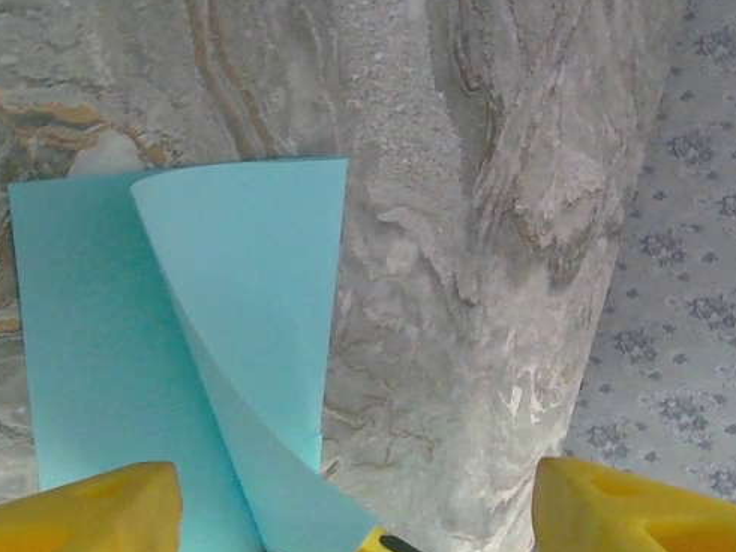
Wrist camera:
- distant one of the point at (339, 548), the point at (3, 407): point at (339, 548)
